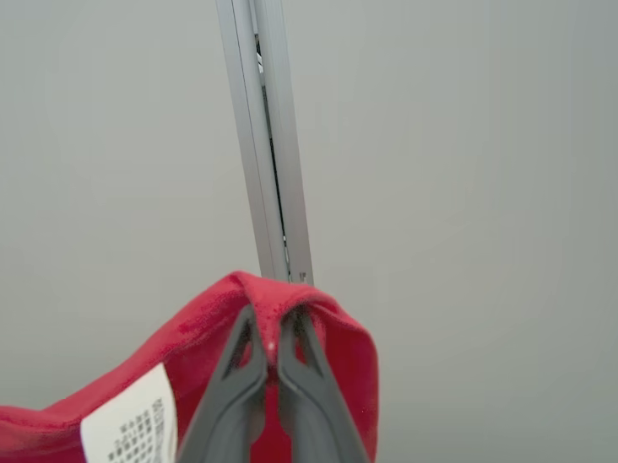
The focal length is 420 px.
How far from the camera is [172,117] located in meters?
0.53

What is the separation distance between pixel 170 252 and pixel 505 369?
470 mm

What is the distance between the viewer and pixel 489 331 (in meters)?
0.55

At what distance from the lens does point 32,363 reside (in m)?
0.64

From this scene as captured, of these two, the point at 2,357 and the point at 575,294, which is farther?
the point at 2,357

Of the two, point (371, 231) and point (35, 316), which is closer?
point (371, 231)

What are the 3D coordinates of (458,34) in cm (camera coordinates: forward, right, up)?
(47.4, 16.1, 21.4)

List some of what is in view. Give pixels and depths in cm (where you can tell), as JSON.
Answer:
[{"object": "metal post", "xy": [259, 110], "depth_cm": 52.6}, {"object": "white care label", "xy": [132, 446]}]

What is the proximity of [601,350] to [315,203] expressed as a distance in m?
0.39

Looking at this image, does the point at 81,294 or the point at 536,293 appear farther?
the point at 81,294

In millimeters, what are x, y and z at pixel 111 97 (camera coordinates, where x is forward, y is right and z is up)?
(536, -264, 180)

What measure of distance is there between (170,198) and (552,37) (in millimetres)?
481

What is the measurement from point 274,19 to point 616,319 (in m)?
0.54

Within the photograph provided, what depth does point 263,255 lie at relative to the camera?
564 mm

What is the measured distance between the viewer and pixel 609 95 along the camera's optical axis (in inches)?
18.36

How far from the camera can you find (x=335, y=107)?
0.51 meters

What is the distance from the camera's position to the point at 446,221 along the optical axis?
0.53 meters

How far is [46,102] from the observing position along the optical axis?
1.791ft
